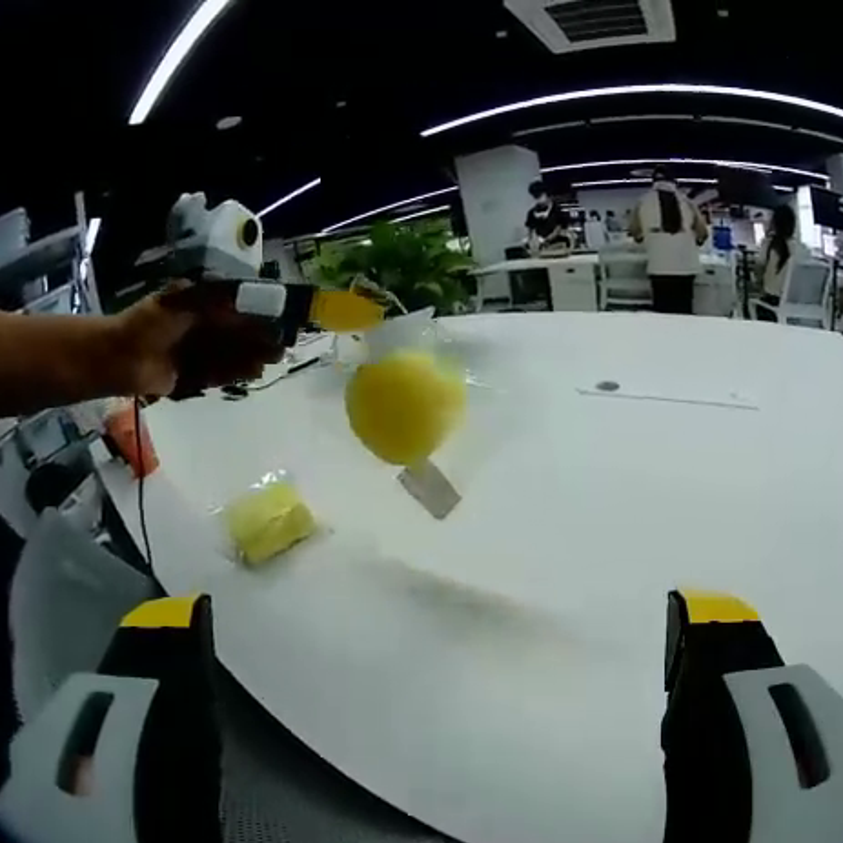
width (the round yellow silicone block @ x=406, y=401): 7 cm
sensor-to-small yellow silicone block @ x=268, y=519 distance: 36 cm
